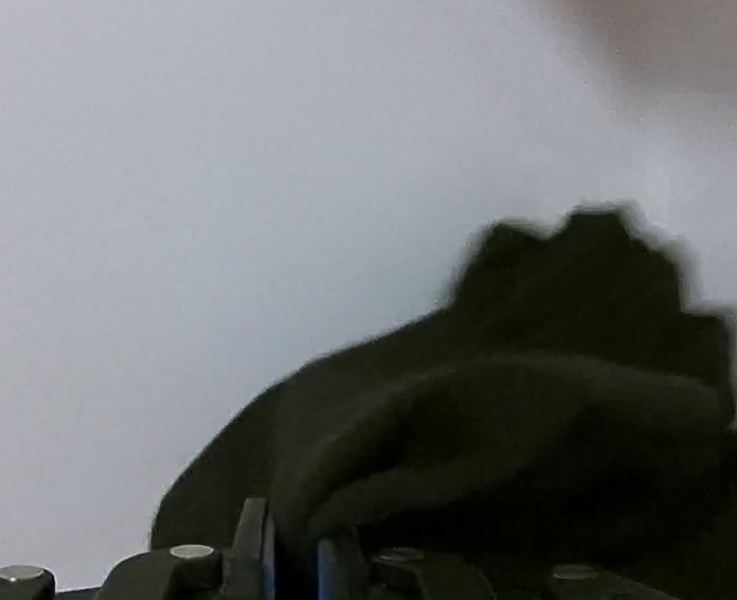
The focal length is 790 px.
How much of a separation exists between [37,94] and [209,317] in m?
0.13

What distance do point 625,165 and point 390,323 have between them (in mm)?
178

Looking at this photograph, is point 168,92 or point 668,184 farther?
point 668,184

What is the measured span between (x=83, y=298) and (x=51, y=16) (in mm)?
127

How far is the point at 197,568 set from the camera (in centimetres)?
9.0

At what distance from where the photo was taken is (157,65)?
334 millimetres

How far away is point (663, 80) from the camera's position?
0.40 metres

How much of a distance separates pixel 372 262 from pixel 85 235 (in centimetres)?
14.7

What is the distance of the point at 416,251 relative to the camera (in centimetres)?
42.0

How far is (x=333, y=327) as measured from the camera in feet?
1.33

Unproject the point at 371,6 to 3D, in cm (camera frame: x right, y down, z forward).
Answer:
(0.3, -14.6, 37.6)

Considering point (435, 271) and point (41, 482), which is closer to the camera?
point (41, 482)

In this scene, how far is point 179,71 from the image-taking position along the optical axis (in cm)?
33.9

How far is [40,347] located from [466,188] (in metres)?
0.23

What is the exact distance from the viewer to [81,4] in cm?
31.0

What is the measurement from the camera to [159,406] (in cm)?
36.8

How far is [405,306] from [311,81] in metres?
0.13

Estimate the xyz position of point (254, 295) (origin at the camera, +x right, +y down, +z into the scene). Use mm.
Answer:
(-55, -2, 382)

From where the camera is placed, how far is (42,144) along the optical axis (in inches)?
12.51

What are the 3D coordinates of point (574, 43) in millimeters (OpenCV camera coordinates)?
(122, -149, 435)

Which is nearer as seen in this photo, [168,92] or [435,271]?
[168,92]
